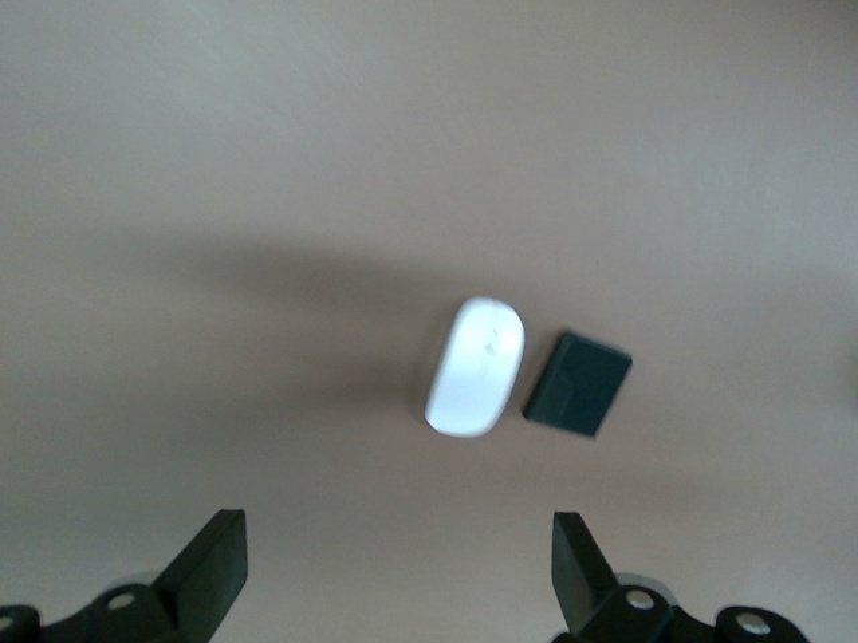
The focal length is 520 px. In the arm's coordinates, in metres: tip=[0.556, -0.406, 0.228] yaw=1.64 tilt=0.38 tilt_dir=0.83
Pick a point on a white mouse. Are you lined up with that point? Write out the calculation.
White mouse: at (477, 369)
Going straight down, the gripper lands at: (330, 302)
Gap right in the picture ≈ 0.109 m
Gap up in the picture ≈ -0.062 m
Picture right, in the arm's axes = (cos(yaw), sin(yaw)) = (cos(1.64), sin(1.64)) = (-0.069, 0.998)
Picture up, in the arm's axes = (-sin(yaw), cos(yaw)) = (-0.998, -0.069)
Move = gap right · picture right + gap up · picture up = 0.109 · (-0.069, 0.998) + (-0.062) · (-0.998, -0.069) = (0.054, 0.113) m
Goal = tip + move = (0.556, -0.406) + (0.054, 0.113) = (0.610, -0.293) m
Length of the move = √(0.054² + 0.113²) = 0.125 m
Lined up (within 0.02 m)? 0.125 ≥ 0.02, so no
